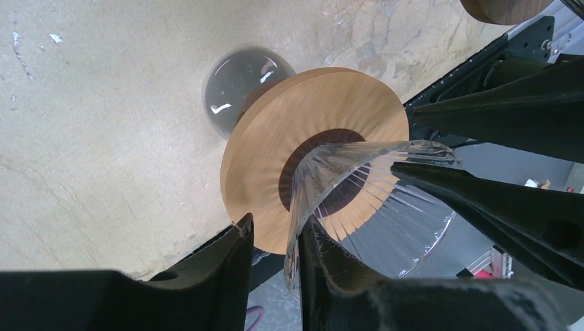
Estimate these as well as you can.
**Question:** Is the wooden disc at x=331, y=98 rightward of where the gripper currently is?
**Answer:** Yes.

**Question:** How far away from the viewer does the wooden disc at x=331, y=98 sit, in centimeters?
**Answer:** 14.8 cm.

